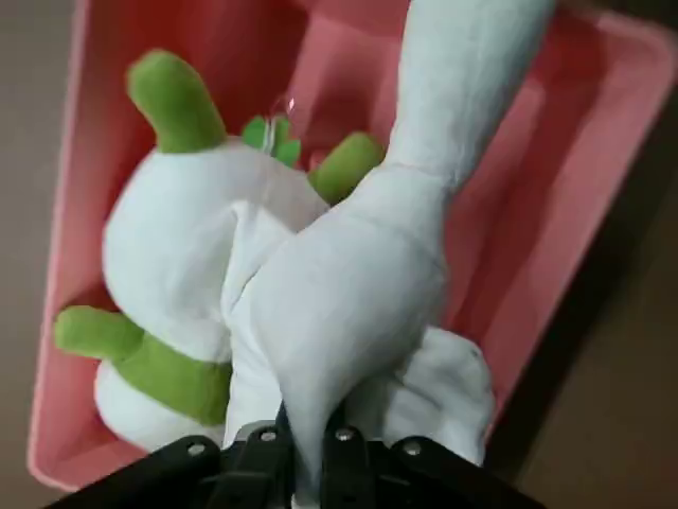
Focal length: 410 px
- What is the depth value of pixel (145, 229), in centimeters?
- 19.1 centimeters.
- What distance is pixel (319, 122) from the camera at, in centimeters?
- It's about 26.6 centimeters away.
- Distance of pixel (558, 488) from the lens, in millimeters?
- Around 324 millimeters.
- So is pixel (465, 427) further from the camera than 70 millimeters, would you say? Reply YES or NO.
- YES
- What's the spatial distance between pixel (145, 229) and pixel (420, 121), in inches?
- Roughly 5.2 inches.
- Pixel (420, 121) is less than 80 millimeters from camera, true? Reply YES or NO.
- NO
